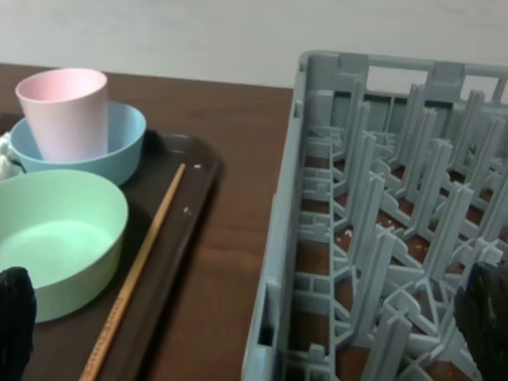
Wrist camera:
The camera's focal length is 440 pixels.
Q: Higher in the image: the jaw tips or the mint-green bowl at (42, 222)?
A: the mint-green bowl at (42, 222)
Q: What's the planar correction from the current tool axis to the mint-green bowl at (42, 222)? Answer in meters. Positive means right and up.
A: -0.155, -0.125
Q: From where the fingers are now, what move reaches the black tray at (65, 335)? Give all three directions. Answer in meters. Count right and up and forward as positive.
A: -0.107, -0.145, 0.120
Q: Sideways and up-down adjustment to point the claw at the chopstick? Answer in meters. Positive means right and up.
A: -0.080, -0.143
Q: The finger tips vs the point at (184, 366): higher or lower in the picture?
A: higher
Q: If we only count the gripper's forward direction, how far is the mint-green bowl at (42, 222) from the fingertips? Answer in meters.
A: 0.211
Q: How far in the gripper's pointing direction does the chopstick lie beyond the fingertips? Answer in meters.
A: 0.131
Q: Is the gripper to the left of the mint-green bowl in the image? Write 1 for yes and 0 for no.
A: 0
